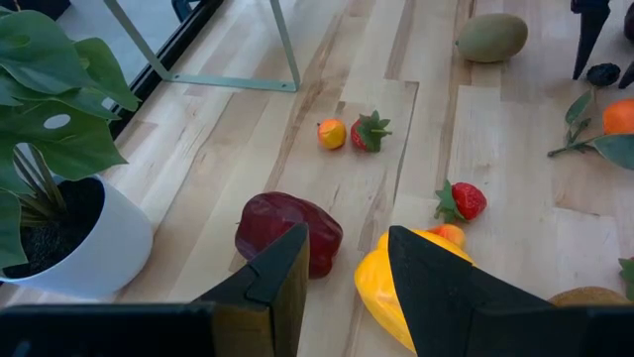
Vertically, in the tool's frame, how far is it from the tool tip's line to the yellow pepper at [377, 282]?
Go 7.4cm down.
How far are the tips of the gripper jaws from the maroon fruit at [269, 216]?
I'd put it at 14.0cm.
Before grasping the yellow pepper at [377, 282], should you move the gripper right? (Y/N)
Y
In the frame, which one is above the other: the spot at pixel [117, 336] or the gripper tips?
The gripper tips appear above the spot at pixel [117, 336] in the frame.
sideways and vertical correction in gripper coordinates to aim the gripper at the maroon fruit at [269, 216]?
It's 4.8cm left and 5.2cm down in the gripper's frame.
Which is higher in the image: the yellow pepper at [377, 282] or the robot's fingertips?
In the image, the robot's fingertips appear higher than the yellow pepper at [377, 282].
